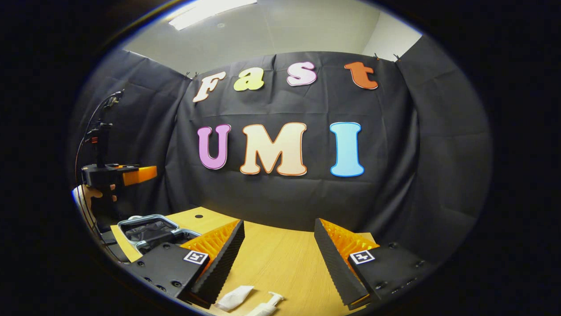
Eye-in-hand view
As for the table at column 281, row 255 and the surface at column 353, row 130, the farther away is the surface at column 353, row 130.
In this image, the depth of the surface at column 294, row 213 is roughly 699 mm.
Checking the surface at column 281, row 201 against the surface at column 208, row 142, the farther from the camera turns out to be the surface at column 208, row 142.
